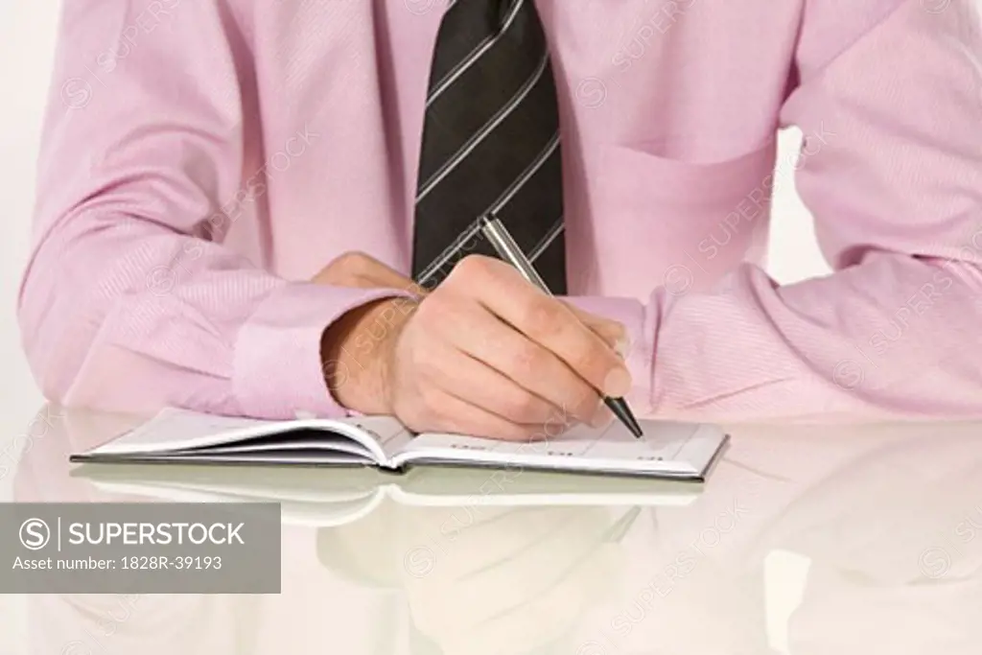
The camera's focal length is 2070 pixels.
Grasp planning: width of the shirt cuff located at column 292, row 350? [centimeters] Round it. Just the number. 7
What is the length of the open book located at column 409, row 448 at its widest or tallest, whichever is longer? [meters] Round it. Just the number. 0.28
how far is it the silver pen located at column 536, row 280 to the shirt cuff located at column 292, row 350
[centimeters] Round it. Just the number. 12
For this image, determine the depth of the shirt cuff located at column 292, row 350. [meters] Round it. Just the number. 0.95
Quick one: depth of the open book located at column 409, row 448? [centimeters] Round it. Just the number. 87
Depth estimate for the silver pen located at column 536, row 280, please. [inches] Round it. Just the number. 36
